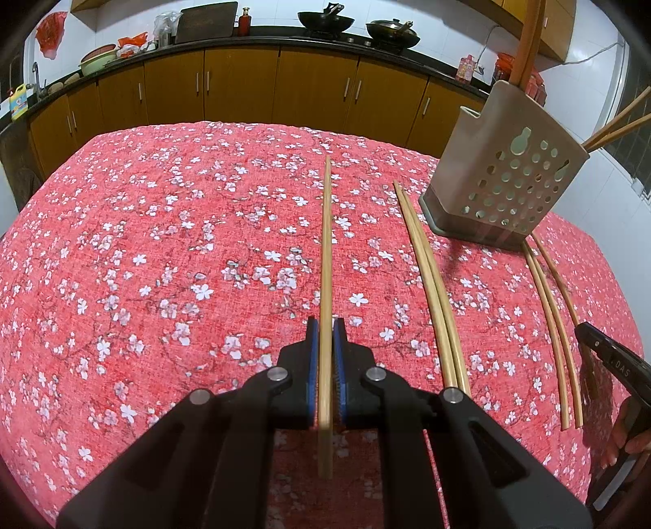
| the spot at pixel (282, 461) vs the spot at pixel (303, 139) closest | the spot at pixel (282, 461) |
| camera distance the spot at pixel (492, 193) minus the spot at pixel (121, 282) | 4.6 cm |
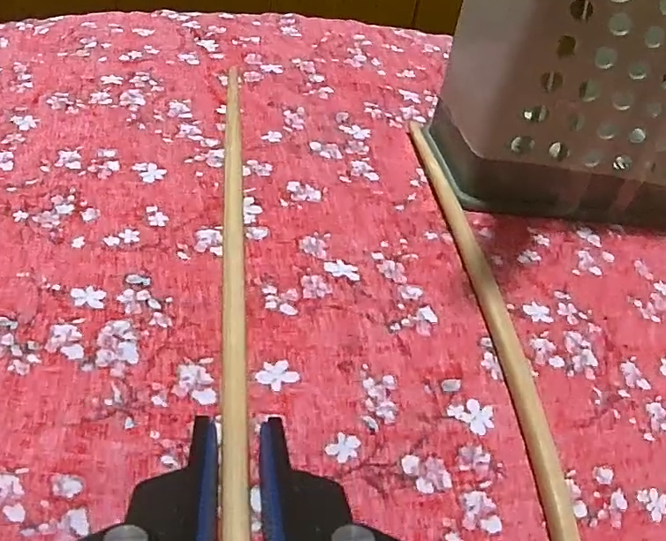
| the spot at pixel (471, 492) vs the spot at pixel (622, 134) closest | the spot at pixel (471, 492) |
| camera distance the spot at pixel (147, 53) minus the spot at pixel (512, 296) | 7.4 cm |
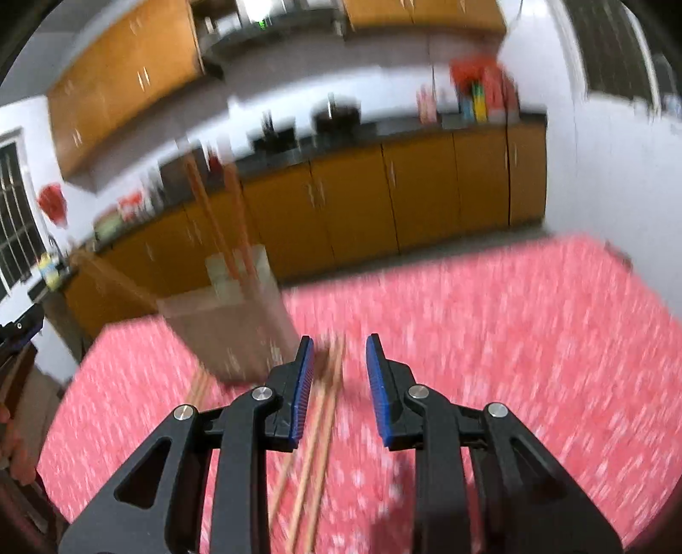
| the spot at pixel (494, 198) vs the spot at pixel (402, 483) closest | the spot at pixel (402, 483) |
